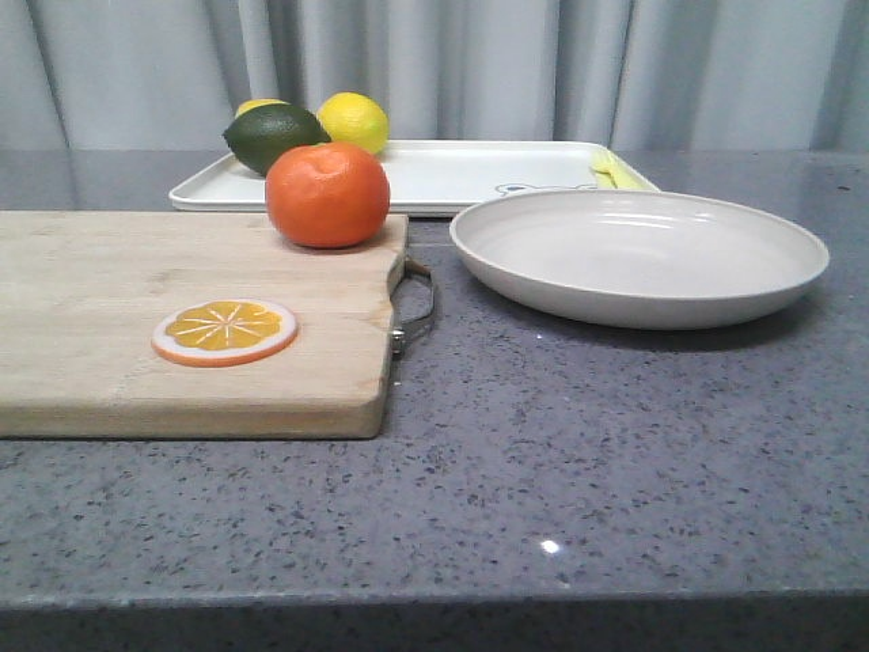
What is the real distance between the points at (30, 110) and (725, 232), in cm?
71.6
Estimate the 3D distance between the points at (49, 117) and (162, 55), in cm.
14.8
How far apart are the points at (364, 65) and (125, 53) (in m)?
0.267
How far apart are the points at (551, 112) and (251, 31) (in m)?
0.347
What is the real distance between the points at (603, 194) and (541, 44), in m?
0.333
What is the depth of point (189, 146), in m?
0.755
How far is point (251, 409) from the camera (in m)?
0.230
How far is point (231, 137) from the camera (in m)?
0.592
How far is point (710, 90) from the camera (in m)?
0.799
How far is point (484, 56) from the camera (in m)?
0.748
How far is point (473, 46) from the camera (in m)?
0.760
